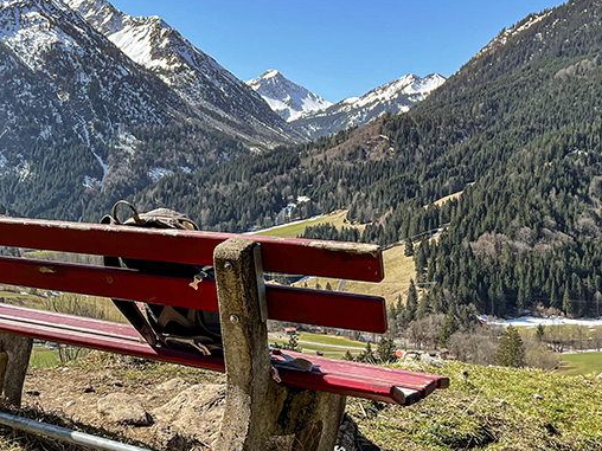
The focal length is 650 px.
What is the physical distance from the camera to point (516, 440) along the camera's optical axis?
6.14 m

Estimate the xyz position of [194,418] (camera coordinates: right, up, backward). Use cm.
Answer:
(-88, -157, -530)

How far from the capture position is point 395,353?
1346 centimetres

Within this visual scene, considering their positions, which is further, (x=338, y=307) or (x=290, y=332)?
(x=290, y=332)

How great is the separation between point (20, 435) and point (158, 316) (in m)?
1.12

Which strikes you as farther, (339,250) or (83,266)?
(83,266)

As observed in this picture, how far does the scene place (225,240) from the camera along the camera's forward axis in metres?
2.83

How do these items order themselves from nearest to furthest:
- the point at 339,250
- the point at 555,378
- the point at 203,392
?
the point at 339,250
the point at 203,392
the point at 555,378

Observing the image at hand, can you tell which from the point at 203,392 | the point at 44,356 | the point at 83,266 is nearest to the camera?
the point at 83,266

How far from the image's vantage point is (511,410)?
22.3 feet

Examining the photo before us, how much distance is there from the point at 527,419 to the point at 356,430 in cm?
190

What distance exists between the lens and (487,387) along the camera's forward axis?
301 inches

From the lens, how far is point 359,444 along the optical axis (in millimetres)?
5642

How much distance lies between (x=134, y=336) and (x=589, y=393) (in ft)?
18.7

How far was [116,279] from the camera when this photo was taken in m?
3.28

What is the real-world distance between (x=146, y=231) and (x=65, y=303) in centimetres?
4026

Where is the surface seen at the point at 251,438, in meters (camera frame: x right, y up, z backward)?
(-0.24, -0.97, -3.04)

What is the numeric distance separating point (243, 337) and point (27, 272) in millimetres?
1439

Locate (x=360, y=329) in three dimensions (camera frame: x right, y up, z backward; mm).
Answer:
(239, -445, -2915)

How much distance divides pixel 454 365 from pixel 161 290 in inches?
266

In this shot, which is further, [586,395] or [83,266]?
[586,395]

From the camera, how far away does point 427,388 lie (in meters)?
3.34

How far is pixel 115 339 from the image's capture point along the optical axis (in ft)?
12.9
